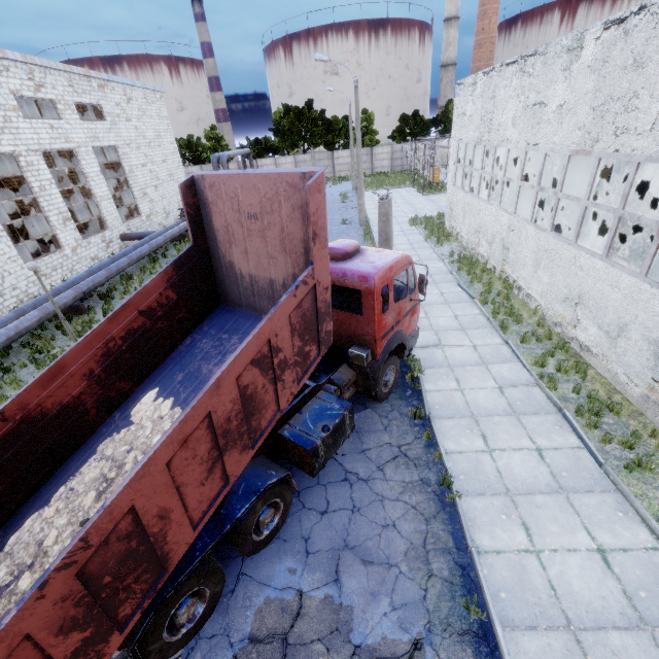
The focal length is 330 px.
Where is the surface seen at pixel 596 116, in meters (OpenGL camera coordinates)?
(6.88, 5.48, -8.48)

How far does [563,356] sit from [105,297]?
1926cm

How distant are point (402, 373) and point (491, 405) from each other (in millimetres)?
2483

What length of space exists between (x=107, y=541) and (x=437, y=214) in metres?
25.8

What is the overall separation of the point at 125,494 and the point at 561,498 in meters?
7.19

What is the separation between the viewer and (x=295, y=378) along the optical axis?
502 centimetres

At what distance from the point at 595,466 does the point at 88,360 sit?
9698 mm

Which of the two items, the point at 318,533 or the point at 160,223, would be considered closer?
the point at 318,533

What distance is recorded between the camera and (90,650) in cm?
336

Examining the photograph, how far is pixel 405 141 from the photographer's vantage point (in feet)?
167

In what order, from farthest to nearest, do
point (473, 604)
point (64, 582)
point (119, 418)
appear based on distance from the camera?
point (119, 418), point (473, 604), point (64, 582)

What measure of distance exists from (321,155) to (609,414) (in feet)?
166

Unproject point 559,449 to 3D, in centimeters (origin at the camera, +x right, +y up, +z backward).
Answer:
(494, -258, -707)

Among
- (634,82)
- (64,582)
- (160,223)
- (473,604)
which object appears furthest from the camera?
(160,223)

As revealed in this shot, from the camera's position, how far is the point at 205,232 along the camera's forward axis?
6.53 metres

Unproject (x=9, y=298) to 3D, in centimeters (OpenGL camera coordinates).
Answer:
(-1583, 155, -1631)

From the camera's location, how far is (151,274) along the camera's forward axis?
1950cm

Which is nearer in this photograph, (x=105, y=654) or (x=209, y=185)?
(x=105, y=654)

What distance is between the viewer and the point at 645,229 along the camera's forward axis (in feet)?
47.9

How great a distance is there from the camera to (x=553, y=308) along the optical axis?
1084 centimetres

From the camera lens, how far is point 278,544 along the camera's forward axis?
5.93 m

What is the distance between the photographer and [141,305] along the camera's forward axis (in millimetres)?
5883

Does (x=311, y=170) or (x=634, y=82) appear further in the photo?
(x=634, y=82)
